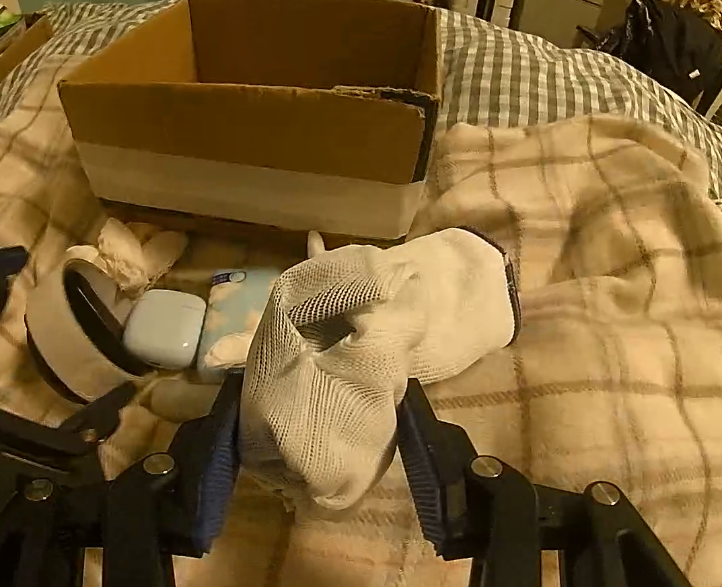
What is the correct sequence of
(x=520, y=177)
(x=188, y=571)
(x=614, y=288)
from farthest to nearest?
1. (x=520, y=177)
2. (x=614, y=288)
3. (x=188, y=571)

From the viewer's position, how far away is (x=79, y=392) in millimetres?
172

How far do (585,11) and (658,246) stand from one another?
6.455 feet

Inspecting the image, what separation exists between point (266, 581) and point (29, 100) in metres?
0.437

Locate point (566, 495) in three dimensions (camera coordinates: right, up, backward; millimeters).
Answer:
(43, -42, -71)

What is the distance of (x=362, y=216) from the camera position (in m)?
0.221

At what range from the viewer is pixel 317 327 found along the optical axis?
10.8cm

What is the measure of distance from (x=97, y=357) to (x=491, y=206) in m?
0.240

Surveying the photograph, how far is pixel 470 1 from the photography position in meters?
1.468

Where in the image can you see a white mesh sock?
(363, 338)

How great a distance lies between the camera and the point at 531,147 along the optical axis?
268 mm

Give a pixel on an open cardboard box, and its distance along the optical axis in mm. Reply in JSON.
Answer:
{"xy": [255, 123], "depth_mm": 178}

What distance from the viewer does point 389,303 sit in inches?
4.36

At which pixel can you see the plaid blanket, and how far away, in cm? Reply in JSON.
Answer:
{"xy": [625, 365], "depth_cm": 15.8}

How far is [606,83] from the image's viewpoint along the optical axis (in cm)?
33.2

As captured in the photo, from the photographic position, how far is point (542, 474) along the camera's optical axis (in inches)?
5.46

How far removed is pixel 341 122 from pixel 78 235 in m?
0.220

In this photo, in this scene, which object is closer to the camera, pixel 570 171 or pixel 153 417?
pixel 153 417

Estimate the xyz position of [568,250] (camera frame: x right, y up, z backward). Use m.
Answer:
(0.135, 0.027, -0.245)

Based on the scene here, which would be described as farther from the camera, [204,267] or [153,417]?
[204,267]
